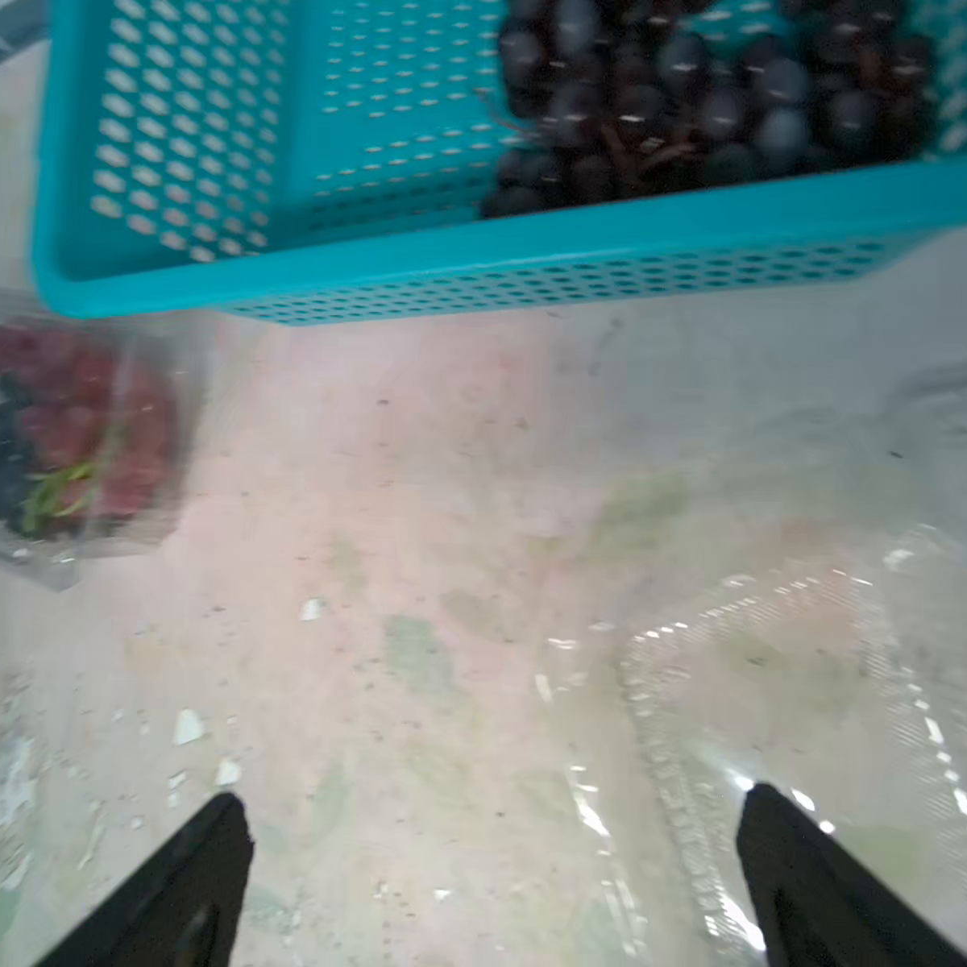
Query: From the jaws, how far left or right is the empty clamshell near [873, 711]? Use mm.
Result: Measured left/right from the fingertips, the empty clamshell near [873, 711] sits 143 mm right.
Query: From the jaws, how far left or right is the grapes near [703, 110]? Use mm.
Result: Measured left/right from the fingertips, the grapes near [703, 110] sits 80 mm right.
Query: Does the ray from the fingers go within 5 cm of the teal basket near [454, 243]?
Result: no
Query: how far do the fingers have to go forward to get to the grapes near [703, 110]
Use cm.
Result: For the fingertips to be even with the grapes near [703, 110], the arm must advance 16.8 cm.
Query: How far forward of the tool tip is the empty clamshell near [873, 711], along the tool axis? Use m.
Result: The fingertips would draw even with the empty clamshell near [873, 711] after a forward move of 0.082 m.
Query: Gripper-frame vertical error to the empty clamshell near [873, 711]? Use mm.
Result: The up/down offset of the empty clamshell near [873, 711] from the tool axis, in the end effector's frame, is 65 mm down.
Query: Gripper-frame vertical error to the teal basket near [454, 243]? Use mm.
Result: The up/down move of the end effector in its own frame that lines it up with the teal basket near [454, 243] is 78 mm up.
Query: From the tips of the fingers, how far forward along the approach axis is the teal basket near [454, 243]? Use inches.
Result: Along the tool axis, the teal basket near [454, 243] sits beyond the tool tip by 4.5 in.
